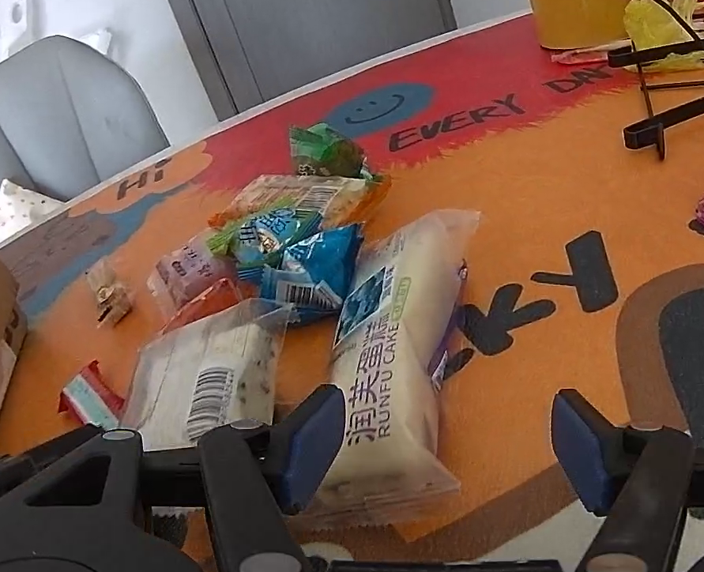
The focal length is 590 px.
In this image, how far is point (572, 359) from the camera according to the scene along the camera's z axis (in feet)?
0.637

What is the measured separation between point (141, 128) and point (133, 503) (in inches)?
36.31

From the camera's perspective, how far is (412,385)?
0.171 metres

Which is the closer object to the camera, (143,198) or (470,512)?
(470,512)

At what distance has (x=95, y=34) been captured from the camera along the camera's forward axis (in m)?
1.603

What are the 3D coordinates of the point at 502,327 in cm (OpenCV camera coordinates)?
(5.7, 1.6, 21.8)

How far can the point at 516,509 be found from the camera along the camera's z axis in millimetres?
160

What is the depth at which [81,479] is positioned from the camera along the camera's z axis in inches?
3.31

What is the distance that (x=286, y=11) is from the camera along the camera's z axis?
1727mm

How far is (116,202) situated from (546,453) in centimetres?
42.1

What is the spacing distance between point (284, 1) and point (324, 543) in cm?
183.0

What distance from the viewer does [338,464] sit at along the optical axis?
0.162 m

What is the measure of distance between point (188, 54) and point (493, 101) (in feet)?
5.281

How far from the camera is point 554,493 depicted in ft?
0.520

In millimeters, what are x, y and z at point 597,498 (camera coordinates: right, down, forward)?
(40, 36, 88)

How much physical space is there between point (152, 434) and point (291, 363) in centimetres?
8.6

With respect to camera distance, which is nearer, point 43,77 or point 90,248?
point 90,248

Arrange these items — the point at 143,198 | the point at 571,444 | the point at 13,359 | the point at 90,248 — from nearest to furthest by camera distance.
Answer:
the point at 571,444, the point at 13,359, the point at 90,248, the point at 143,198

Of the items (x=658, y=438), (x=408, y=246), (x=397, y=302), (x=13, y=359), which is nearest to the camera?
(x=658, y=438)

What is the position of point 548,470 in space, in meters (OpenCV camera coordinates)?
(0.058, 0.057, 0.165)

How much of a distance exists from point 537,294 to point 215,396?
130 mm

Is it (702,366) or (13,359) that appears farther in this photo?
(13,359)

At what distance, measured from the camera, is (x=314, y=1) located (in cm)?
172.6
